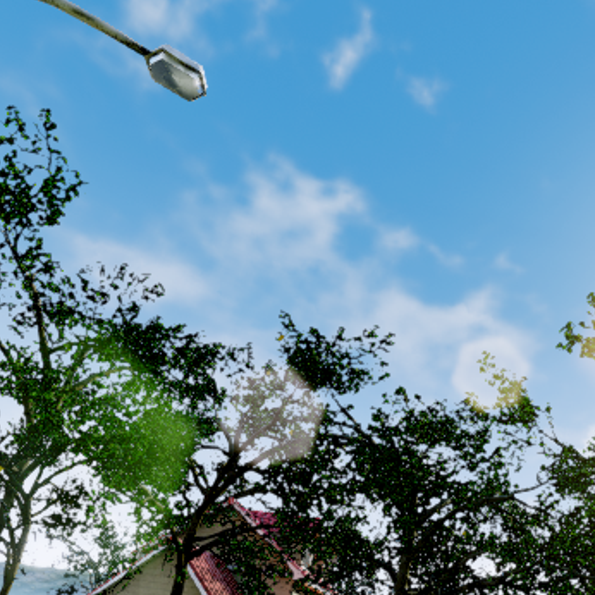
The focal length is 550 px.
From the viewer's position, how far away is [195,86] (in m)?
6.30

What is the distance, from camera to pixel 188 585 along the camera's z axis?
21435 millimetres

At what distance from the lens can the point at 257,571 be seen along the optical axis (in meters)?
16.7

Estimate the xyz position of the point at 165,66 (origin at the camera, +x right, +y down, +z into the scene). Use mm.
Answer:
(-1177, -2151, 6184)

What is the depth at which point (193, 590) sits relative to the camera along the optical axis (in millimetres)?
21254

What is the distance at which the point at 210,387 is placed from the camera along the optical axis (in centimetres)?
2643

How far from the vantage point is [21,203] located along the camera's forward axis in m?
29.9

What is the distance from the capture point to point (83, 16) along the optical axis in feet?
20.1

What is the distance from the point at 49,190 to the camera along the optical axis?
28.2 metres

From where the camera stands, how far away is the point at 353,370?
57.8ft
